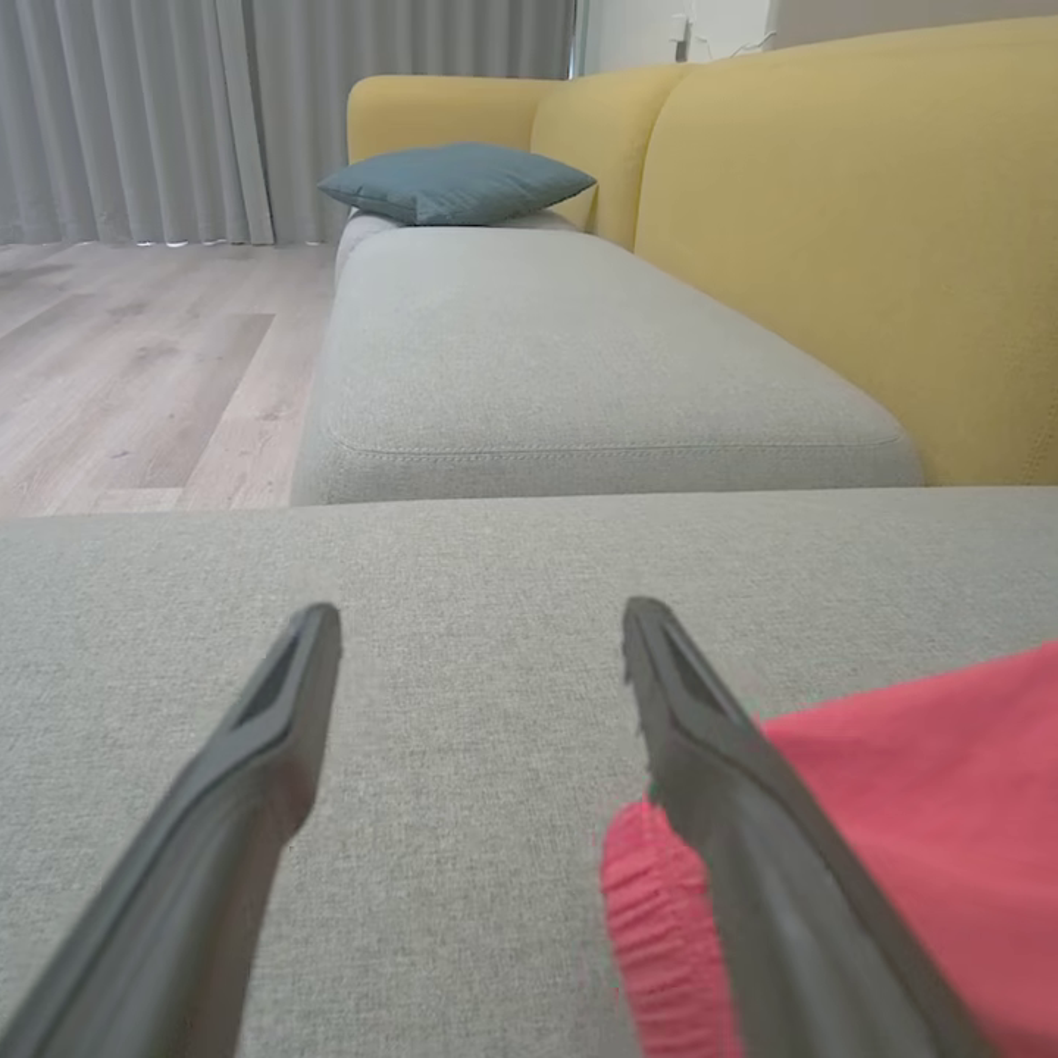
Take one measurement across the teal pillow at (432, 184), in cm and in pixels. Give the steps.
Physical size ~ 64.9 cm
Opposite edges: (321, 184), (592, 184)
Size in the image = 592 - 321 = 271 px
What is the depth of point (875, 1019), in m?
0.053
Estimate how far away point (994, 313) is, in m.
0.602
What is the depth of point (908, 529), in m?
0.388
